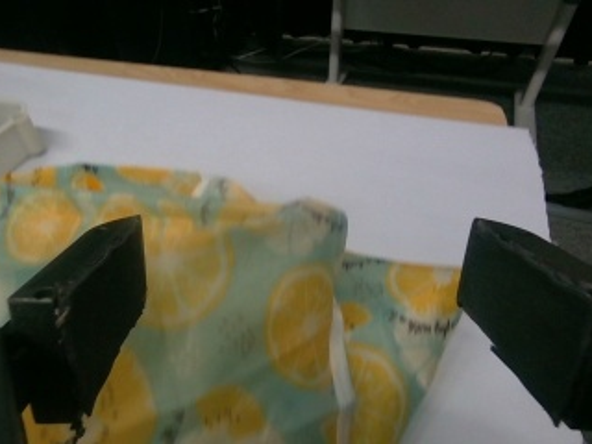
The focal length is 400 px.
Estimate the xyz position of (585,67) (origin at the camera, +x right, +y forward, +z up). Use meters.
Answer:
(1.255, 1.859, 0.674)

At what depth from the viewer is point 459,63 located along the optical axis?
188.9 cm

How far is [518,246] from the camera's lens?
0.273 feet

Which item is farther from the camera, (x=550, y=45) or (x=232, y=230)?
(x=550, y=45)

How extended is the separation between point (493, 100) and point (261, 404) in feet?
5.855

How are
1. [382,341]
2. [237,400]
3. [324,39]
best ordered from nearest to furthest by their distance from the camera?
[237,400]
[382,341]
[324,39]

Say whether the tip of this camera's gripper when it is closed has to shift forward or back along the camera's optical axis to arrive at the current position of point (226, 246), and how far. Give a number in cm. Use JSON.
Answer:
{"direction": "forward", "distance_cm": 5.5}

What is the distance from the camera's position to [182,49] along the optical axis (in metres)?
1.565

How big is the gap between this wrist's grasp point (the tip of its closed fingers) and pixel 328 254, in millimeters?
83

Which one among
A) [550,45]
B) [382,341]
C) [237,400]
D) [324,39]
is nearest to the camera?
[237,400]

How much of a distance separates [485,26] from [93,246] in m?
1.709

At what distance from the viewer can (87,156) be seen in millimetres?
354

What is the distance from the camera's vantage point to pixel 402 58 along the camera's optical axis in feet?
6.362

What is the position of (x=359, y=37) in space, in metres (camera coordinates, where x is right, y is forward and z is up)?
(0.303, 1.967, 0.888)

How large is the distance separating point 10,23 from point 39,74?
3.643 ft

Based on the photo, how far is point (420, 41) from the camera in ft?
6.272

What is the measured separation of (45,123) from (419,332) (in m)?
0.407

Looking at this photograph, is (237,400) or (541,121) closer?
(237,400)

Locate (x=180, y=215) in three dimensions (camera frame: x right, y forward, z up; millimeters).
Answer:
(-67, 227, 4)

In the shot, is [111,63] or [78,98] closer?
[78,98]

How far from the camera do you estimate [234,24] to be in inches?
75.43

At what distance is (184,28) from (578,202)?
1.438 metres

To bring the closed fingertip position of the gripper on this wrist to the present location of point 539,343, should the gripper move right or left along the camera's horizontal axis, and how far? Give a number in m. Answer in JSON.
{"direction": "right", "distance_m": 0.045}

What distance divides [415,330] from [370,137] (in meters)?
0.213

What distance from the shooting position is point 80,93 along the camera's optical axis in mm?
441

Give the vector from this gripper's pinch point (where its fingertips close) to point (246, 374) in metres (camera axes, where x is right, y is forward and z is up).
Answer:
(-0.018, 0.043, -0.051)

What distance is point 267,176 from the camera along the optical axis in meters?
0.333
